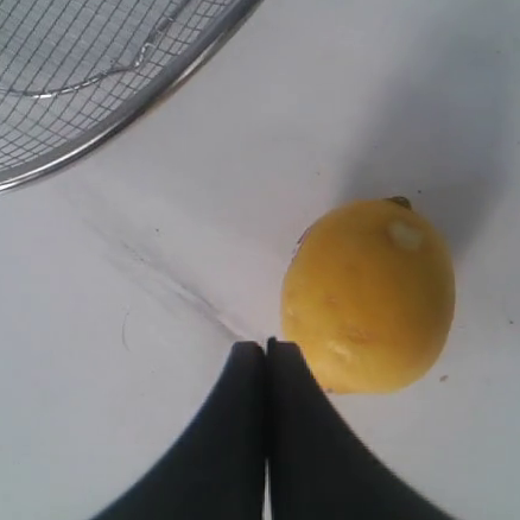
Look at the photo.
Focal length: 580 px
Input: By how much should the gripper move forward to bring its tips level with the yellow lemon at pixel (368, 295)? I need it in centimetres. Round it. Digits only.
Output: 6
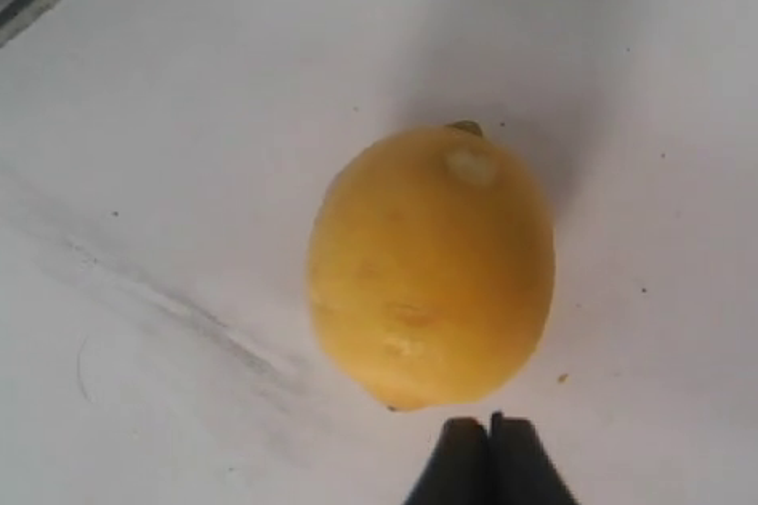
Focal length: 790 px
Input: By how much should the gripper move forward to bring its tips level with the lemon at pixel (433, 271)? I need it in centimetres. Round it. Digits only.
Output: 5
